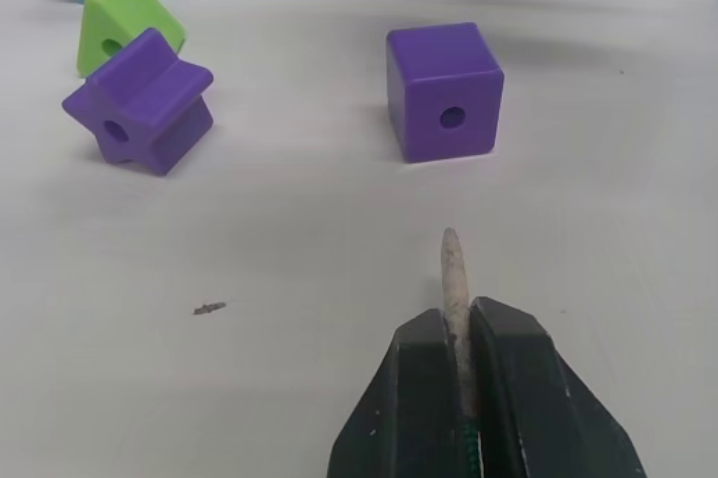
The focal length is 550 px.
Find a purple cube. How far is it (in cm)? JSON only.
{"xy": [444, 90], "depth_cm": 15.0}
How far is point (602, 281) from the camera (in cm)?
13.6
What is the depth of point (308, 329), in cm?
12.7
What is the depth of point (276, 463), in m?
0.106
